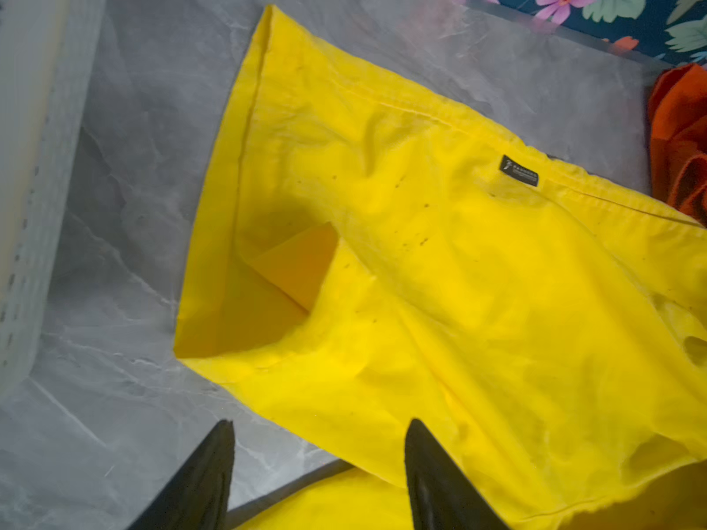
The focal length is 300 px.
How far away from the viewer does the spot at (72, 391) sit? about 5.7 inches
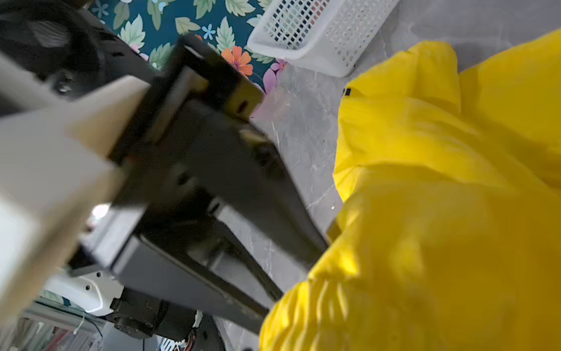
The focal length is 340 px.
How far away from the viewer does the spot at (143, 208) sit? about 4.8 inches
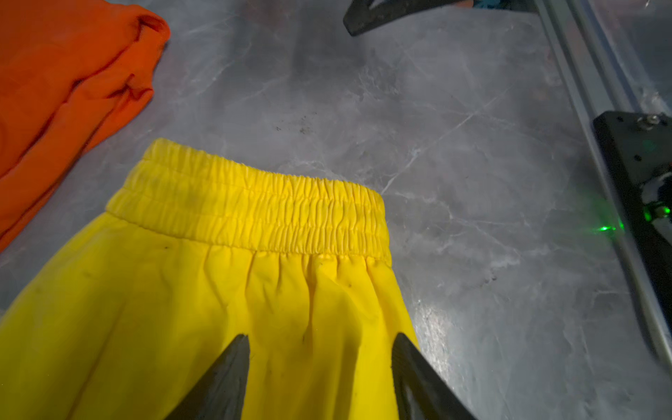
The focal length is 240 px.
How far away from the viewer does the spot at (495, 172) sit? about 8.5 inches
